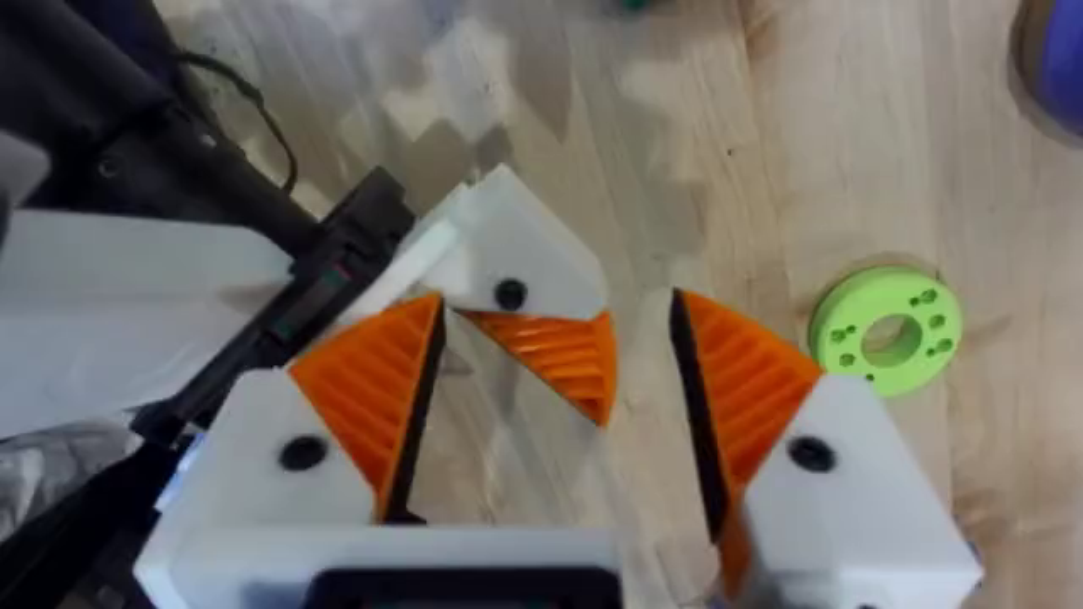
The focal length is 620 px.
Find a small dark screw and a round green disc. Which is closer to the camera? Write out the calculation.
Small dark screw: pixel (302, 454), depth ≈ 14.1 cm
Round green disc: pixel (889, 296), depth ≈ 37.3 cm
Depths: 14.1 < 37.3
Closer to the camera: small dark screw
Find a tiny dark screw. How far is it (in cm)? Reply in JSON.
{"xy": [510, 295], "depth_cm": 19.5}
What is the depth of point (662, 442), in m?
0.440
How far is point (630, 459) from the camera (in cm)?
44.6
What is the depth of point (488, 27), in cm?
32.5
